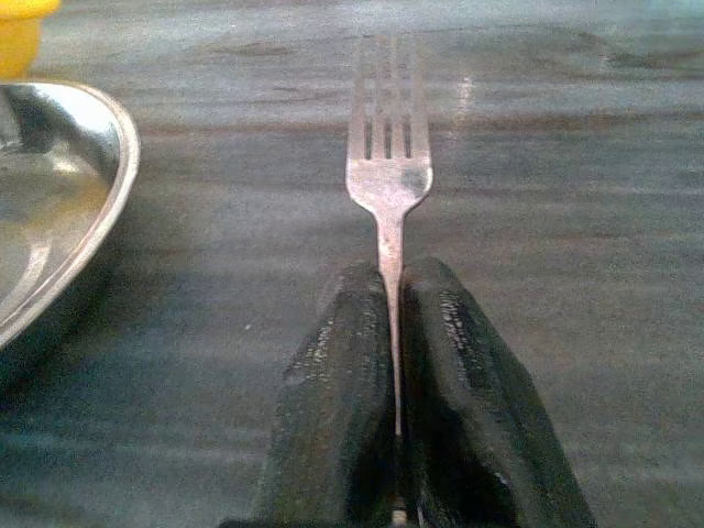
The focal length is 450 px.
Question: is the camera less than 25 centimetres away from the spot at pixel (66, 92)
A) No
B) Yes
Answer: B

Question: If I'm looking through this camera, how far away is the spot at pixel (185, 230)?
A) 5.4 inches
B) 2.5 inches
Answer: A

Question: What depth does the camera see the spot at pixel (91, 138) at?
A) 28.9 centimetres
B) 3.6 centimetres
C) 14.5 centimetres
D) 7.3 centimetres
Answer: C

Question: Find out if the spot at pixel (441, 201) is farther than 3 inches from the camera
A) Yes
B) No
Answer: A

